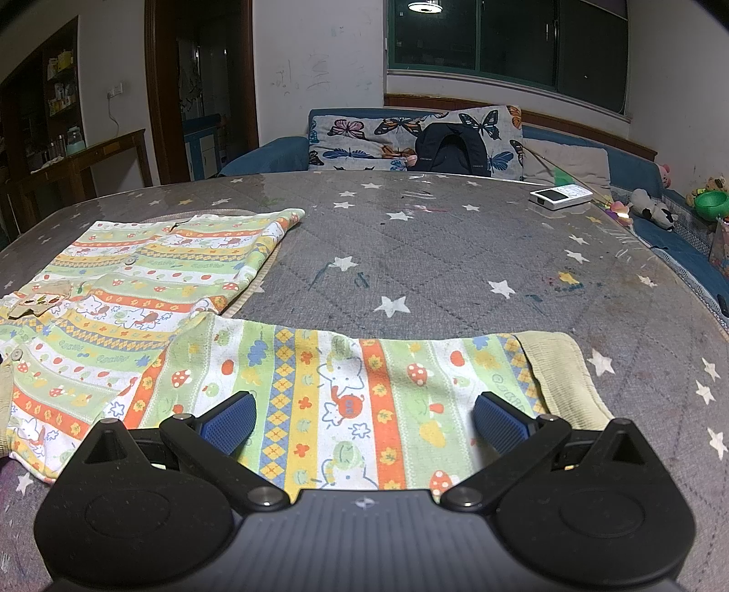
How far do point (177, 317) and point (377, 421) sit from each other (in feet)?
0.533

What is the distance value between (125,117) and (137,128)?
16.6cm

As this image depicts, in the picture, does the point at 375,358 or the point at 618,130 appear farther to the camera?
the point at 618,130

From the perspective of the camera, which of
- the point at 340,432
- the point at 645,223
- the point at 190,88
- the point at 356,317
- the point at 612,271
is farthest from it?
the point at 190,88

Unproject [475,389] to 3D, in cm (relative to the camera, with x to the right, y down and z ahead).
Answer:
(5.4, 3.6, 15.8)

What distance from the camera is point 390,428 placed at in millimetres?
144

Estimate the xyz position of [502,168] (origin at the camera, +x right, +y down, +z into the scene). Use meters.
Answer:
(0.700, -0.761, 1.532)

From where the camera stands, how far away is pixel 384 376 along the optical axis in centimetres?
16.6

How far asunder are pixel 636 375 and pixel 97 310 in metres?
0.414

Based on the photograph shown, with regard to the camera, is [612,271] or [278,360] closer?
[278,360]

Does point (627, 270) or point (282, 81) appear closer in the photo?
point (627, 270)

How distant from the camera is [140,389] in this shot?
15.2 cm

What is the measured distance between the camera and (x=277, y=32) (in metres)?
1.410

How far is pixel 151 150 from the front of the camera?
1.876 metres

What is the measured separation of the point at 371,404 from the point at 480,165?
1.437 m

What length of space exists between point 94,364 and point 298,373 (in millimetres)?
148

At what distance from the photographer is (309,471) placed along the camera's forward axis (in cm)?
12.7

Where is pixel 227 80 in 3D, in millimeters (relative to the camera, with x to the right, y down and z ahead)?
(-1639, -2782, 3031)

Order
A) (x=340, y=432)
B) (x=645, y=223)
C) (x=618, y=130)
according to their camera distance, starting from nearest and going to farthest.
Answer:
(x=340, y=432) → (x=645, y=223) → (x=618, y=130)

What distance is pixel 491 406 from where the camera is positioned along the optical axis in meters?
0.112

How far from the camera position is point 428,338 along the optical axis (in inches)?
7.79

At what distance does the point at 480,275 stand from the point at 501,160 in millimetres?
1599

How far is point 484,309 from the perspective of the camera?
0.221 metres
